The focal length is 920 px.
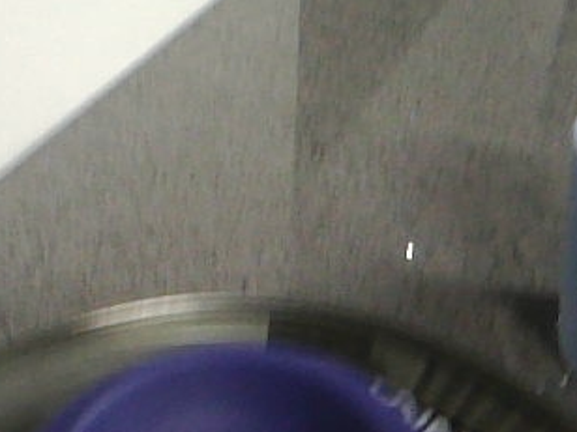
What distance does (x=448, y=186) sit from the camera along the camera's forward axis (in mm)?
480

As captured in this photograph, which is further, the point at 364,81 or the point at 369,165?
the point at 364,81

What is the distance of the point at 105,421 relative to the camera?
0.14m

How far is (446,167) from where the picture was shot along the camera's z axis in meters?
0.49

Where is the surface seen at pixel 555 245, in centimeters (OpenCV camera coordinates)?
(12.8, 1.4, 44.7)

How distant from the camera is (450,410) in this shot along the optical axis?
19.4cm

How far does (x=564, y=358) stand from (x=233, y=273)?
149mm

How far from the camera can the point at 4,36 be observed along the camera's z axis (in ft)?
1.48

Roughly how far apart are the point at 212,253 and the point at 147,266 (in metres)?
0.03

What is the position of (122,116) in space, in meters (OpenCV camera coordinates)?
(-0.094, -0.056, 0.518)

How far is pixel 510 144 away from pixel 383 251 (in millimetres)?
116

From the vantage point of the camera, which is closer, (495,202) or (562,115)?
(495,202)

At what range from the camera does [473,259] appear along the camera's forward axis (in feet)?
1.44

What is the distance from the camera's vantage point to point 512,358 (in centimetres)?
39.3

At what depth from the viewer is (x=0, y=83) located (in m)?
0.46

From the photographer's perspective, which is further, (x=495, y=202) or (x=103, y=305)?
(x=495, y=202)

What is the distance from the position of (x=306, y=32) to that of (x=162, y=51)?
9.6 cm

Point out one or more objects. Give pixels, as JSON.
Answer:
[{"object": "glass lid", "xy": [160, 315]}]
